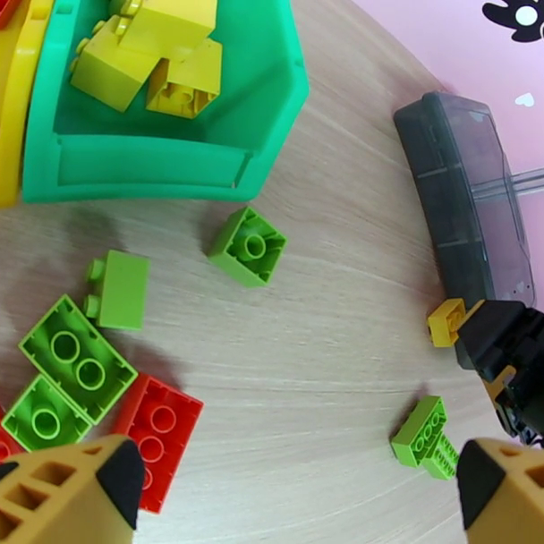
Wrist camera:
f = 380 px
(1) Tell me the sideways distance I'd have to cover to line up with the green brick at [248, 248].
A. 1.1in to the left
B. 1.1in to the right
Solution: A
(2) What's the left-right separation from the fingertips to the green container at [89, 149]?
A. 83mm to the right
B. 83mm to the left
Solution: B
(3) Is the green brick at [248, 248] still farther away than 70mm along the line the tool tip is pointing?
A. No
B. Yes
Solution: B
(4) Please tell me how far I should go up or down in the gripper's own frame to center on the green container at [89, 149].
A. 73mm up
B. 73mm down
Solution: A
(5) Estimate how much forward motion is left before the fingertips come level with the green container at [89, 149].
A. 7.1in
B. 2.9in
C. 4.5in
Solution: B
